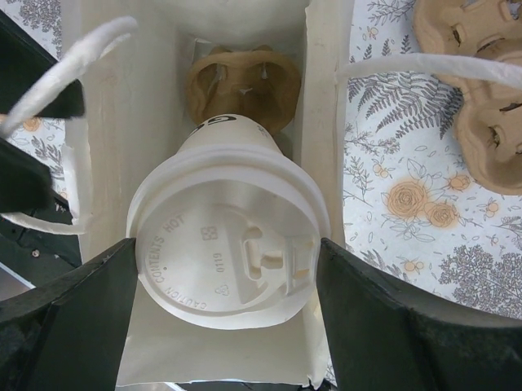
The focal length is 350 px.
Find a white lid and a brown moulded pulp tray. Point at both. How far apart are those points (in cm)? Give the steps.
White lid: pixel (228, 224), depth ~ 13.6 cm
Brown moulded pulp tray: pixel (511, 132), depth ~ 34.6 cm
Difference in the image plane ~ 29.2 cm
Depth difference = 34.6 - 13.6 = 21.0 cm
Total distance = sqrt(difference in the image plane**2 + depth difference**2) = sqrt(29.2**2 + 21.0**2) = 36.0 cm
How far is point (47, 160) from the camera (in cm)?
45.2
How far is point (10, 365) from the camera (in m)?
0.061
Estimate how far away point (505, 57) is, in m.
0.303
